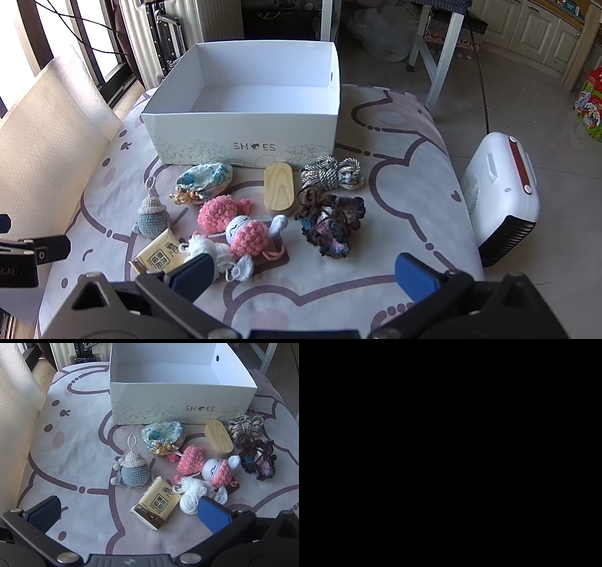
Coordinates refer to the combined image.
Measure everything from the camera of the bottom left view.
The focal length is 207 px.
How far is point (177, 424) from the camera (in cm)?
40.0
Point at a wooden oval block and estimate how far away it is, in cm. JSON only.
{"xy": [219, 441], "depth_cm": 39.2}
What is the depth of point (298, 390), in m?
0.812
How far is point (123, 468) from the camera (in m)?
0.354
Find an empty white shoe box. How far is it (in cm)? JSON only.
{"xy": [181, 411], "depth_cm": 41.1}
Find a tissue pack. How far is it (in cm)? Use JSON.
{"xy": [156, 504], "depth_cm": 31.5}
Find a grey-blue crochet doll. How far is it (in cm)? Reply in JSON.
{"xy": [132, 469], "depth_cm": 33.9}
